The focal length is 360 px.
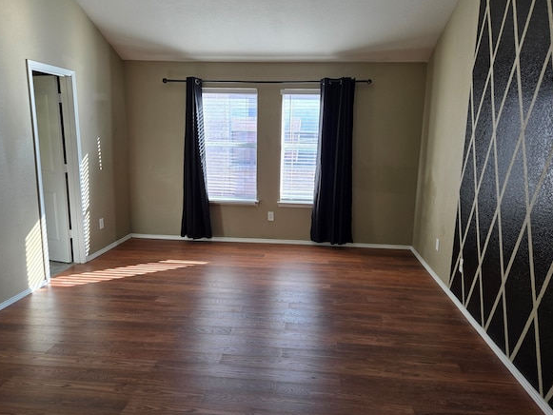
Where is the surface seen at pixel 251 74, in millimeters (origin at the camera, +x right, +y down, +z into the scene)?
(-296, -1601, 4388)

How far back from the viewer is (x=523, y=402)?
1827 mm

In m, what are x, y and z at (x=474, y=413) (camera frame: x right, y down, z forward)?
(0.97, 1.01, 1.75)

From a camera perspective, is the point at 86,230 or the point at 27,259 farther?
the point at 86,230

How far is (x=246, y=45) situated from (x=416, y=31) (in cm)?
180

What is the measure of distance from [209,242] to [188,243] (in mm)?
261

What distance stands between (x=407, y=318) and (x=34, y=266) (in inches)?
122

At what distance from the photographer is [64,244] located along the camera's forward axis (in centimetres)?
381

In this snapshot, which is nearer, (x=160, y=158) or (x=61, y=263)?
(x=61, y=263)

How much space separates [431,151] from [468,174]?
114cm

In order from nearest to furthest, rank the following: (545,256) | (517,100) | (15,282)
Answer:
(545,256) → (517,100) → (15,282)

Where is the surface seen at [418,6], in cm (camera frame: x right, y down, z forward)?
(132, -187, 335)

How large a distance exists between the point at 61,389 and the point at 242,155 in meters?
3.20

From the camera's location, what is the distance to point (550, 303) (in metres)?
1.75

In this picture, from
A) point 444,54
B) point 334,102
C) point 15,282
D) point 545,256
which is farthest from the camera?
point 334,102

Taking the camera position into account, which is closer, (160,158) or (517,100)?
(517,100)

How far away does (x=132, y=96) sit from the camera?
4.55 m

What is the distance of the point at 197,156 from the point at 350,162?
1.86m

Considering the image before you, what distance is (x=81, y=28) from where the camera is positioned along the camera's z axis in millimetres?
3650

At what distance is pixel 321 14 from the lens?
3550 millimetres

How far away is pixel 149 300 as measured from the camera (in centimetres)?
298

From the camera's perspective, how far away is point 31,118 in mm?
2991

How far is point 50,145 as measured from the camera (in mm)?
3633
